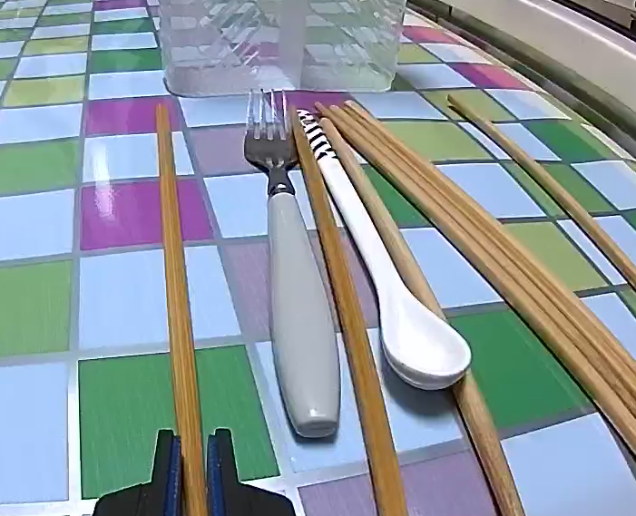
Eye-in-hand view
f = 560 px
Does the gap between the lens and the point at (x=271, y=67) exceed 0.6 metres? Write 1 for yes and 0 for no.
0
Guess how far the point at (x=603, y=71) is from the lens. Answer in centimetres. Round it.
About 37 centimetres.
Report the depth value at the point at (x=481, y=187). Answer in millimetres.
About 253 millimetres.
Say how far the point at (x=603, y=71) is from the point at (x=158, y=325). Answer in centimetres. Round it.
About 38 centimetres.
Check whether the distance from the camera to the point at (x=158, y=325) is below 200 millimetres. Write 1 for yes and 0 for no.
1
